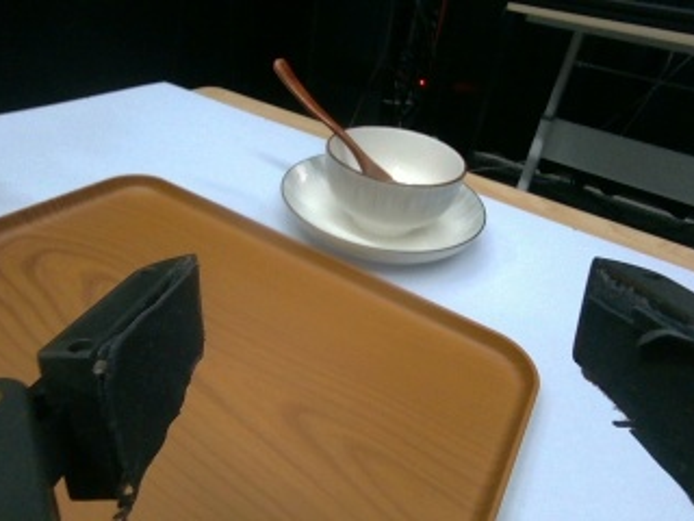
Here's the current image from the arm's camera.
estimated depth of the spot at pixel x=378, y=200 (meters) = 0.355
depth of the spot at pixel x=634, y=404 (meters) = 0.073
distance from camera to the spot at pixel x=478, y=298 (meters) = 0.358
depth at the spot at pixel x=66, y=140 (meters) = 0.492
